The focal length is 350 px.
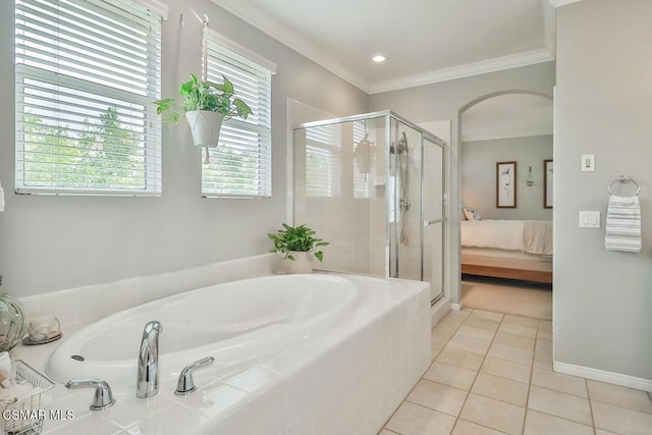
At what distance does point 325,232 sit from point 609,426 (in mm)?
2151

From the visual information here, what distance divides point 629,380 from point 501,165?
5.45 metres

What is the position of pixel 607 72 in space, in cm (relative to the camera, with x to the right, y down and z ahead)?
(174, -89, 219)

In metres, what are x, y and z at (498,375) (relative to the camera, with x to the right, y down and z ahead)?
(1.14, 1.04, 2.33)

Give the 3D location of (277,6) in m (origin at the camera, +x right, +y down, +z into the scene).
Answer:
(-0.34, -1.48, 2.48)

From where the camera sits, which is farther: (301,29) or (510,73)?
(510,73)

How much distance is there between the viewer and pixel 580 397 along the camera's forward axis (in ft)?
6.76

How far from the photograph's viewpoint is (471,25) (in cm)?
274

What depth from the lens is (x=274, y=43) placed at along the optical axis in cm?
277

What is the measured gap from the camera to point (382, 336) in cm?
173

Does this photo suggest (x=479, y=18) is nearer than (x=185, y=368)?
No

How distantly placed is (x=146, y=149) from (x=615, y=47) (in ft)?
9.33

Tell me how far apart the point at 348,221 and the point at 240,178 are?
3.70 ft

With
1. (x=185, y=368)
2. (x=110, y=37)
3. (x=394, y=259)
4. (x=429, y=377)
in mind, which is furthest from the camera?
(x=394, y=259)

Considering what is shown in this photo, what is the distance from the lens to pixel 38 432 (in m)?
0.83

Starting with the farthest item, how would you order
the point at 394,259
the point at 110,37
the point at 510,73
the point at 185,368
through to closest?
1. the point at 510,73
2. the point at 394,259
3. the point at 110,37
4. the point at 185,368

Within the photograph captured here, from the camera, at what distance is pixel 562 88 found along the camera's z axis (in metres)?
2.31

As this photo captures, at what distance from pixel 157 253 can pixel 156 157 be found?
54 cm

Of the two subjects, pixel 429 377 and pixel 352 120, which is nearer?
pixel 429 377

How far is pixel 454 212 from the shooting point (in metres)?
3.67

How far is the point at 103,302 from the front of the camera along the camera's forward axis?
175cm

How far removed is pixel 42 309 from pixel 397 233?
224cm

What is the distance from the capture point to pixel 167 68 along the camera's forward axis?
6.65ft
